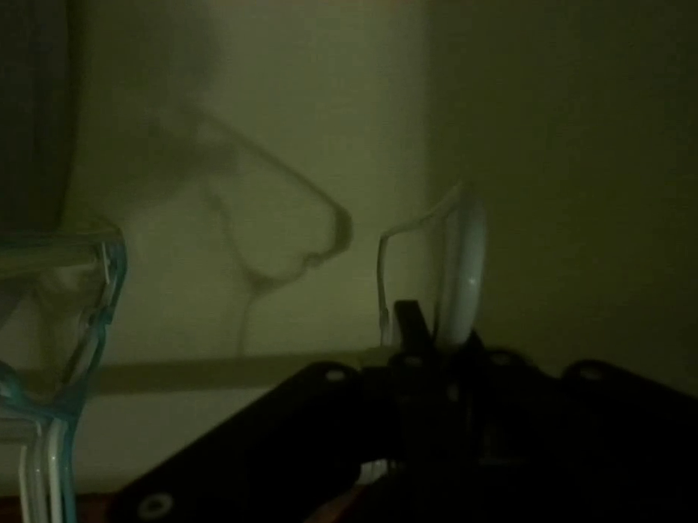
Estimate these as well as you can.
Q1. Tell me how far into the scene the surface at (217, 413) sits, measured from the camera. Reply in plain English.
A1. About 60.6 cm.

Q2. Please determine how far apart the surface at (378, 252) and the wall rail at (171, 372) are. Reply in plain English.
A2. Around 26.6 cm.

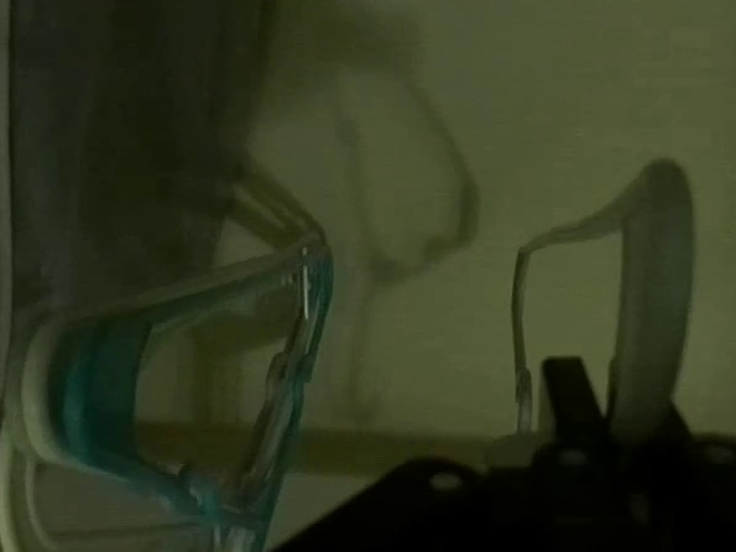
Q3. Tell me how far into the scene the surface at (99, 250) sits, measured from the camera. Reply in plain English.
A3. About 52.2 cm.

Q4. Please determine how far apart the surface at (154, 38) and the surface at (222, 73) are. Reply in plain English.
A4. Around 7.7 cm.

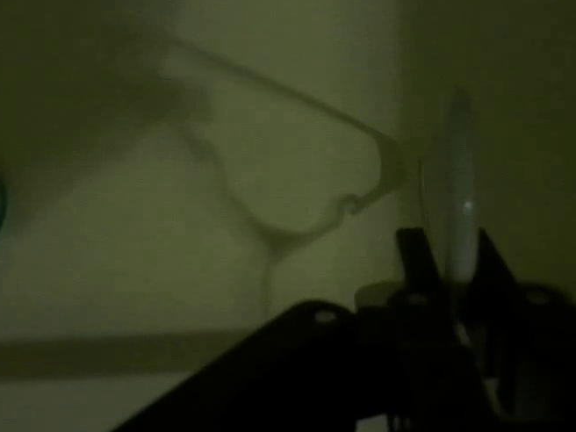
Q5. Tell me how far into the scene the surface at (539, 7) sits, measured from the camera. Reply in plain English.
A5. About 51.8 cm.

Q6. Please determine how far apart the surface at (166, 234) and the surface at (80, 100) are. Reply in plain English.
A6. Around 13.2 cm.

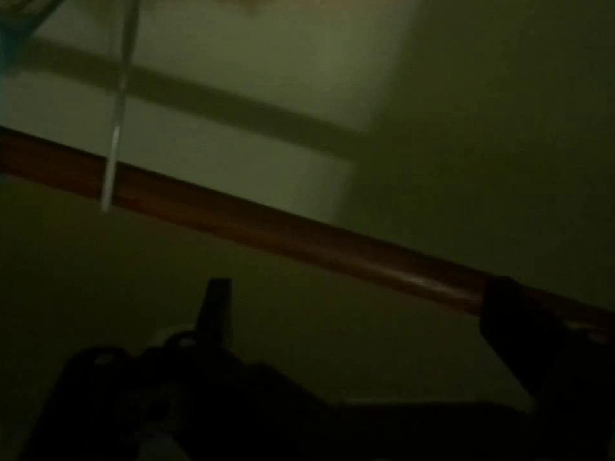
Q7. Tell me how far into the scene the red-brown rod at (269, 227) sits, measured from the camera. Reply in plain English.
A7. About 33.0 cm.

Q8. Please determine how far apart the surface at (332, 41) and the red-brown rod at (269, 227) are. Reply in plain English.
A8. Around 27.2 cm.

